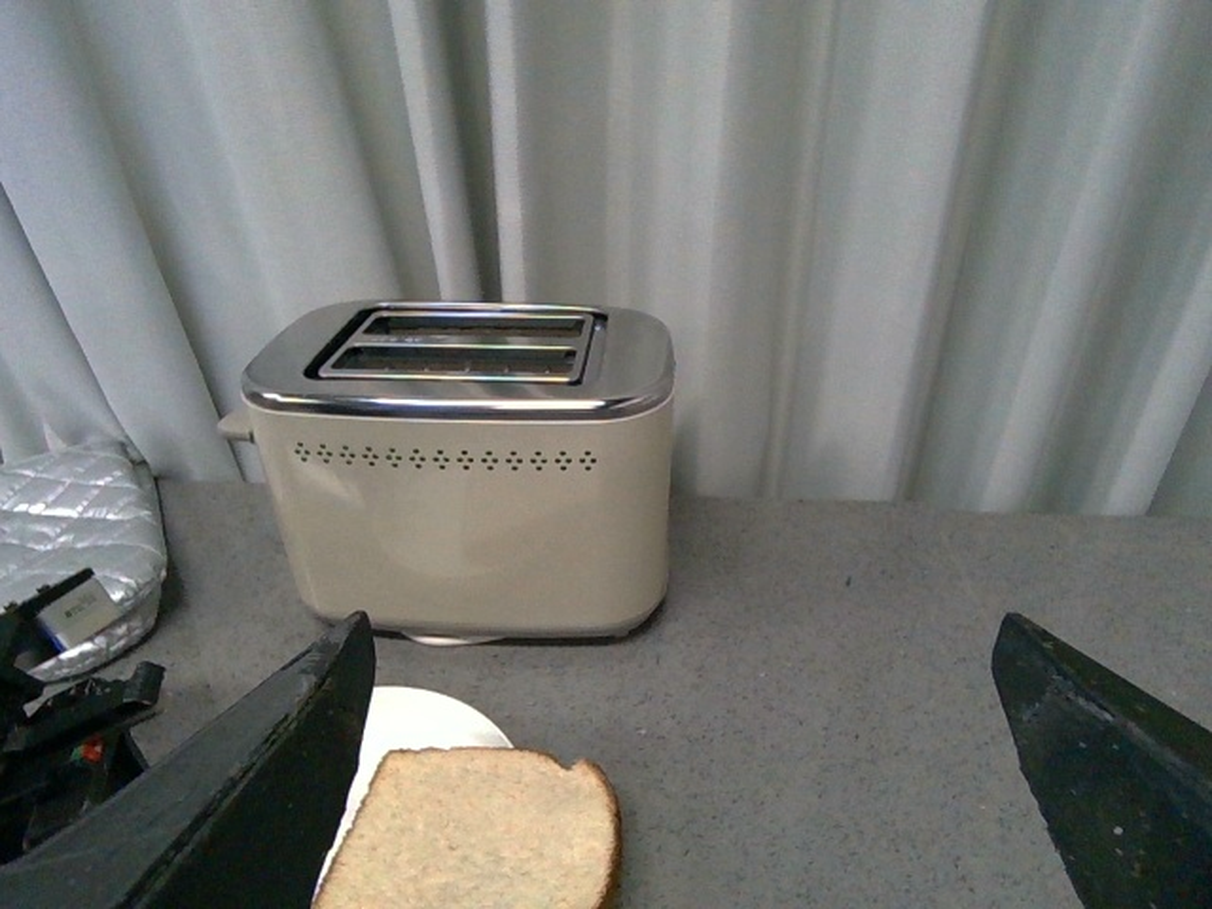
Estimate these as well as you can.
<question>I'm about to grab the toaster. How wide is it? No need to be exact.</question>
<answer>0.23 meters</answer>
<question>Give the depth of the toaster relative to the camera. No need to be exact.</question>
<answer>0.41 meters</answer>
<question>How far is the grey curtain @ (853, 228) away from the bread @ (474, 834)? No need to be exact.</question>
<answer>0.47 meters</answer>
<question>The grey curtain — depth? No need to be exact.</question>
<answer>0.55 meters</answer>
